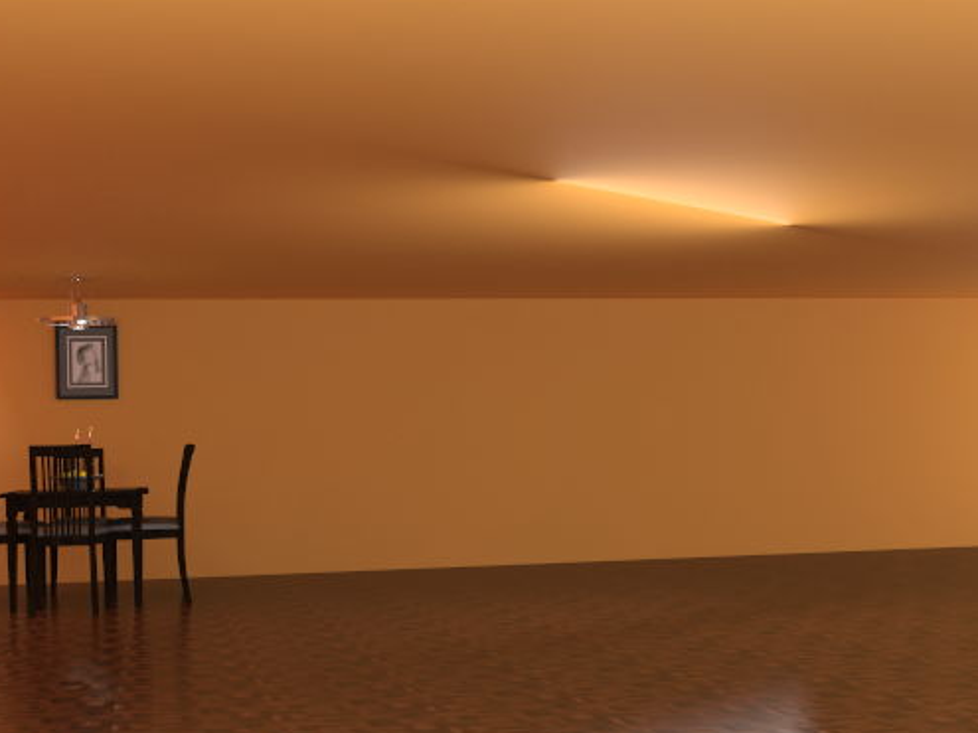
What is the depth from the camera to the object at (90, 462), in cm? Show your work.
Opposite edges: (89, 426), (92, 489)
True size across the line of sight ~ 32.0 cm
Apparent size = sqrt((92 - 89)**2 + (489 - 426)**2) = 63 px
Focal length ~ 1750 px
Depth = focal length * true size / apparent size = 1750 * 32.0 / 63 = 888.9 cm
